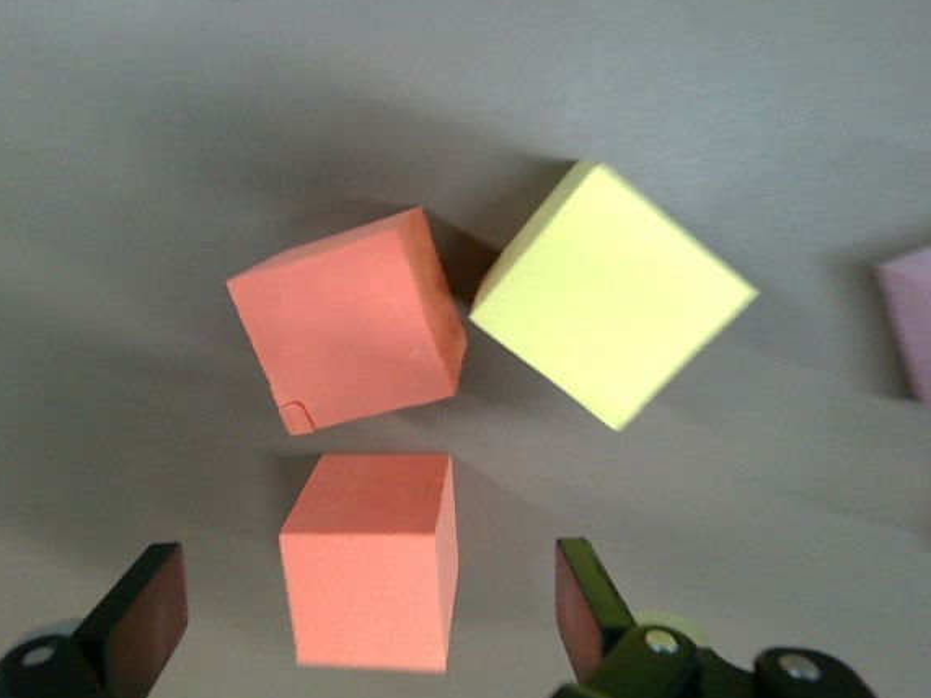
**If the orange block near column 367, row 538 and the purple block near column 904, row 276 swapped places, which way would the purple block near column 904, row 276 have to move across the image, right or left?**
left

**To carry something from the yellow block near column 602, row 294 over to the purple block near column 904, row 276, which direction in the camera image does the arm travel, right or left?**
right

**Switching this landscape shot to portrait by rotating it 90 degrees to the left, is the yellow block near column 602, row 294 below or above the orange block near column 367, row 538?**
above

